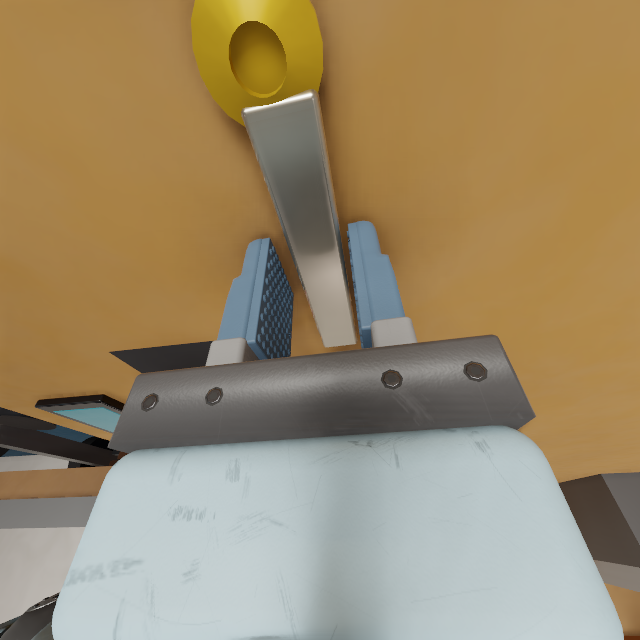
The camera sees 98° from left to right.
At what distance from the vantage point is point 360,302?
0.086 m

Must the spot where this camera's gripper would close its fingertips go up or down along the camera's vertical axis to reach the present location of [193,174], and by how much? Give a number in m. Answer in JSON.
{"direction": "up", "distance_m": 0.025}

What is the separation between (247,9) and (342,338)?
0.449 ft

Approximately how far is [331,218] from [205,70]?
0.053 m

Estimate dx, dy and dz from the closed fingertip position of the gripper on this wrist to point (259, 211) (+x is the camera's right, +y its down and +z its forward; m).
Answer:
(-0.022, -0.016, -0.020)

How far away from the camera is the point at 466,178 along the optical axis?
0.099 meters

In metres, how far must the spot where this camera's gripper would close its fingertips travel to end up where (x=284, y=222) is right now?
0.030

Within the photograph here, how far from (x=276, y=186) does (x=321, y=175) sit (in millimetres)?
15

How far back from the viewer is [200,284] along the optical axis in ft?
0.461

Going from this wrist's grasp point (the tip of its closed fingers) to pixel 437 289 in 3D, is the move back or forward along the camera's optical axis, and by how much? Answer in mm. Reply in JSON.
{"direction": "forward", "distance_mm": 18}

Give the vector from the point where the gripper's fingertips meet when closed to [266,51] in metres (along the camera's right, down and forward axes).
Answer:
(-0.012, -0.040, -0.061)

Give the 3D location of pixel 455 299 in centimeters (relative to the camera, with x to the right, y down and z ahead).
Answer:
(7.5, -1.1, 15.4)

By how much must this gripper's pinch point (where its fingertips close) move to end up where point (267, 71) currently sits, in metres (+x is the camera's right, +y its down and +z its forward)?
(-0.012, -0.038, -0.058)

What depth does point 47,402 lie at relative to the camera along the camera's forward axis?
25.6cm

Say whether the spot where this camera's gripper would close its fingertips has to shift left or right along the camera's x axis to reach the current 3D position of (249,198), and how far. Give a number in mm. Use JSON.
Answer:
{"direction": "left", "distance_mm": 25}

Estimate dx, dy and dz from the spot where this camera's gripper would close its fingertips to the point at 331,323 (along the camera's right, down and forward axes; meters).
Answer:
(0.008, 0.028, 0.027)

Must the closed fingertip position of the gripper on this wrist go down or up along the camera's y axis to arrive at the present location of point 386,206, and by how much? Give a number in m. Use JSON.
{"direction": "up", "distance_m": 0.018}

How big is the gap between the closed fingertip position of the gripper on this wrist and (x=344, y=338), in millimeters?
57

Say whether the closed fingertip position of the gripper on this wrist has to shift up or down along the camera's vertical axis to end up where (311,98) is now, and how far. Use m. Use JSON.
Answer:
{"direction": "up", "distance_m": 0.033}

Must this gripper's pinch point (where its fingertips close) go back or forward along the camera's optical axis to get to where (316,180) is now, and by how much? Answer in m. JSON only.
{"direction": "back", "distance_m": 0.038}
